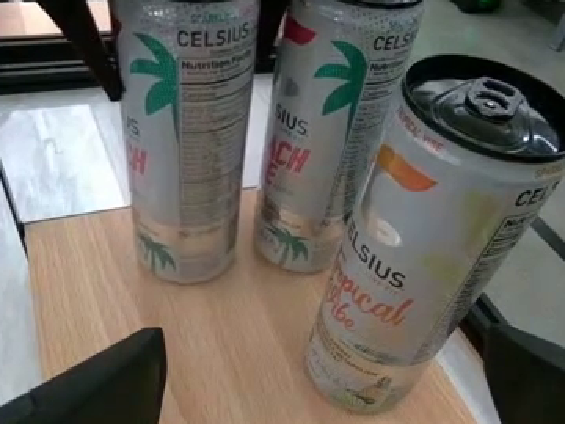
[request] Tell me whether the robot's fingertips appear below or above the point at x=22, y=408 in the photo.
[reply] above
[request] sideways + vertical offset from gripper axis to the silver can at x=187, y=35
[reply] 4.4 centimeters to the left / 7.1 centimeters up
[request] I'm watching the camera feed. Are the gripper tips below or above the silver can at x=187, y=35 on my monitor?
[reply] below
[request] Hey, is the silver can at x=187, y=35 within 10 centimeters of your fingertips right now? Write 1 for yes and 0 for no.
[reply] 0
